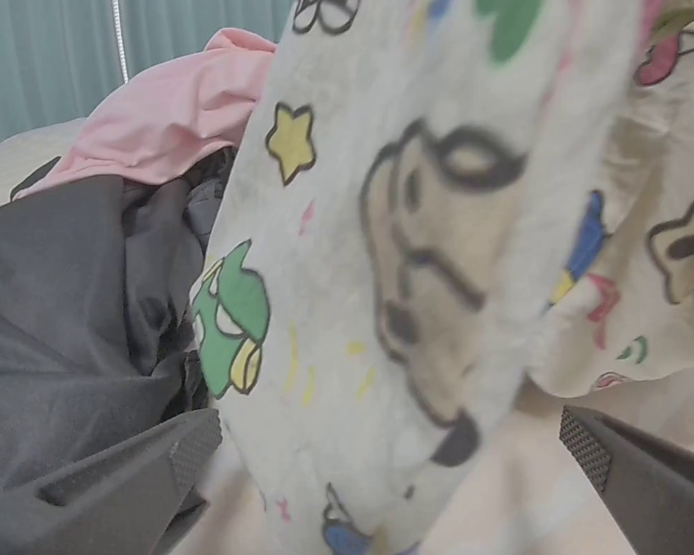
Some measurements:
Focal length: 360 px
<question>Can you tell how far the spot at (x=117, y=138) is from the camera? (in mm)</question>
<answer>195 millimeters.</answer>
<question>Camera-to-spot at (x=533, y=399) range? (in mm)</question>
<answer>147 millimeters.</answer>
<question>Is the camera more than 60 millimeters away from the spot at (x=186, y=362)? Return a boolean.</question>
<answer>True</answer>
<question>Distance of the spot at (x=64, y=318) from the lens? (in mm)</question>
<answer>106 millimeters.</answer>
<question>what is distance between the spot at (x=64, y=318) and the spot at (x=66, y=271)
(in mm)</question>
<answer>22 millimeters.</answer>
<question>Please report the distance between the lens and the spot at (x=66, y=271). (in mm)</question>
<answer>118 millimeters.</answer>
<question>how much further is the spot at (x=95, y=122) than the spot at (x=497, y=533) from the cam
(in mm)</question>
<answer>95 millimeters.</answer>
